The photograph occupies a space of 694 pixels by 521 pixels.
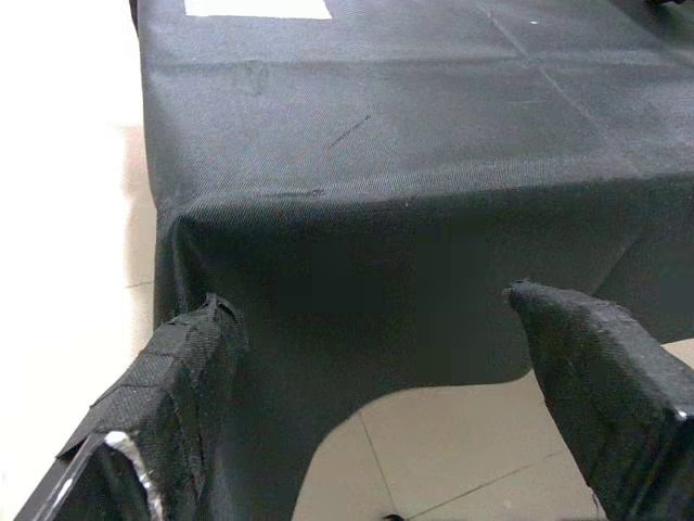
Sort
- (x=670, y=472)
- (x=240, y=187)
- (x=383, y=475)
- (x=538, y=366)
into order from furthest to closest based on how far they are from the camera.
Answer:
(x=383, y=475) > (x=240, y=187) > (x=538, y=366) > (x=670, y=472)

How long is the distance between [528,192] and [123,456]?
202mm

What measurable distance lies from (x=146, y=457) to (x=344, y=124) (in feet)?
0.631

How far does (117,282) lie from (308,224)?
2.463 ft

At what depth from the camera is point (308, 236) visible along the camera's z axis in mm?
187

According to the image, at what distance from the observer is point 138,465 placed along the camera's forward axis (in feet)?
0.200

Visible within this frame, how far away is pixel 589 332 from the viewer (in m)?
0.077

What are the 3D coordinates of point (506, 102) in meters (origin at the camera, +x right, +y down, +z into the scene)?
(0.094, -0.096, 0.269)

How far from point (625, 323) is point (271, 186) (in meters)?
0.142

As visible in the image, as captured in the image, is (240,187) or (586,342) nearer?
(586,342)

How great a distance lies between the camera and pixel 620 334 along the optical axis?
73mm

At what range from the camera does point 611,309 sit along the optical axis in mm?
81

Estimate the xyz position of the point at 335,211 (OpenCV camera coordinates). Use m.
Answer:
(-0.007, -0.021, 0.186)

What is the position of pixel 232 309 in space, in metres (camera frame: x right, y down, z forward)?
(-0.029, 0.012, 0.104)

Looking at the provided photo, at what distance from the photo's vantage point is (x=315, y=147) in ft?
0.685

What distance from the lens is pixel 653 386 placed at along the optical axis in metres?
0.063

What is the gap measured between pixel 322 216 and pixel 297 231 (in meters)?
0.012

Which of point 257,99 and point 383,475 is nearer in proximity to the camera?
point 257,99

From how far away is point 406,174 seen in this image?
0.205 m

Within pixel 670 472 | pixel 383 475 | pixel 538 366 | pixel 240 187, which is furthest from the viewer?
pixel 383 475

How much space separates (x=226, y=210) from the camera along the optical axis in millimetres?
173

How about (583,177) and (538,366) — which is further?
(583,177)

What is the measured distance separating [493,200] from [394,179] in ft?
0.161
